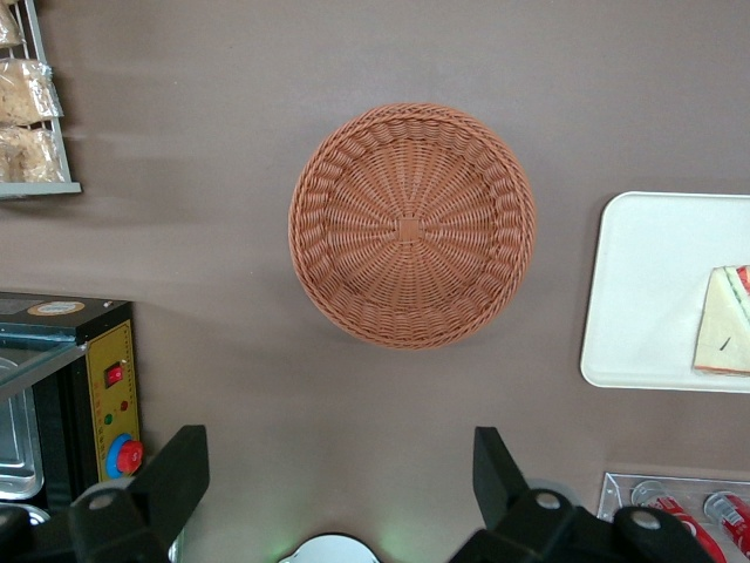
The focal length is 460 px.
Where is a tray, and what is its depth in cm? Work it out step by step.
Pixel: (662, 241)
Opposite edges: (664, 389), (670, 194)
Size in pixels = sqrt((670 - 664)**2 + (389 - 194)**2) = 195 px
Actual size ~ 26.9 cm
Depth = focal length * actual size / size in pixels = 460 * 26.9 / 195 = 63.5 cm
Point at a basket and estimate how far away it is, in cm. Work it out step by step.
Pixel: (413, 225)
Opposite edges: (290, 226), (534, 226)
Size in pixels = 534 - 290 = 244 px
Actual size ~ 28.8 cm
Depth = focal length * actual size / size in pixels = 460 * 28.8 / 244 = 54.3 cm
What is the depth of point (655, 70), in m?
0.537
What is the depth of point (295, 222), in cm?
54.4
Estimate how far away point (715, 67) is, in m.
0.533
